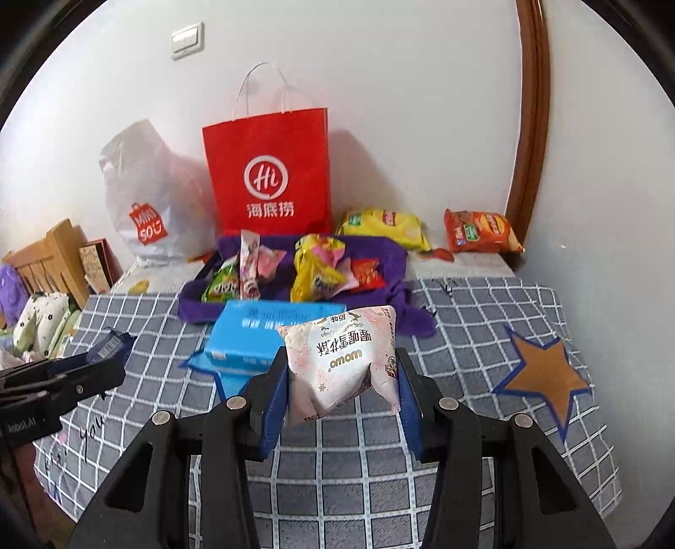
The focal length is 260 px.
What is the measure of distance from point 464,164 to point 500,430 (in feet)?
1.980

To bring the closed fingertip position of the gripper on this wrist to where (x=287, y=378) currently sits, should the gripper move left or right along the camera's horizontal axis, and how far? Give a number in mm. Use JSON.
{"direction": "left", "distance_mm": 24}

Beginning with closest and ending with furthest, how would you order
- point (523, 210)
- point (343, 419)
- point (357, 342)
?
point (357, 342) → point (343, 419) → point (523, 210)

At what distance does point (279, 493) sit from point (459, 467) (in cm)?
21.4

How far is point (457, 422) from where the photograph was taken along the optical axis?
0.213 feet

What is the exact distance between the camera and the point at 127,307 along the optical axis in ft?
1.184

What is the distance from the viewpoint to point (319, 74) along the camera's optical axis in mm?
397

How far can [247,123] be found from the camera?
0.357 m

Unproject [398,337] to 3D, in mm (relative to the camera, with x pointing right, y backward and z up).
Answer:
(74, -340, -67)

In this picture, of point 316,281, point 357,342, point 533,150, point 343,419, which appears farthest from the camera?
point 533,150

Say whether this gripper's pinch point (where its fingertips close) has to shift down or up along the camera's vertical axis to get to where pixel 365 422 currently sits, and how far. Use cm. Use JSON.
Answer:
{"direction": "down", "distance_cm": 10.4}

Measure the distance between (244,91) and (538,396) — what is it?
2.422 ft

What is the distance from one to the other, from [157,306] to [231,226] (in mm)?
220

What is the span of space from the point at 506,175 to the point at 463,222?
198mm

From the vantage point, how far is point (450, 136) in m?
0.474

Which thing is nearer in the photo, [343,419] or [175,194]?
[343,419]

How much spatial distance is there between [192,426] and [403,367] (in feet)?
0.265

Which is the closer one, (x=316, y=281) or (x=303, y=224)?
(x=316, y=281)

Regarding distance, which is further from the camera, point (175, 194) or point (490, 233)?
point (490, 233)

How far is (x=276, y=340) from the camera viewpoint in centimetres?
26.3

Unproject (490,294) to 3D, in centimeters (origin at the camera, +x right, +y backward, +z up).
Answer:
(25.5, -40.1, -1.2)

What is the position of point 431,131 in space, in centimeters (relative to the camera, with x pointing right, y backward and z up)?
(19.4, -47.0, 34.0)

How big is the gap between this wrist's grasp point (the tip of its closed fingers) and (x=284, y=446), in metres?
0.165

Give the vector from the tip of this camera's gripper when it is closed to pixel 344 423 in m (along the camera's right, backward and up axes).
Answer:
(0.001, -0.117, -0.105)

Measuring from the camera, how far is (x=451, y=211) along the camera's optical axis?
582mm

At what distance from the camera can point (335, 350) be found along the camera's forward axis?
4.08 inches

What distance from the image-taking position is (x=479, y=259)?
0.501m
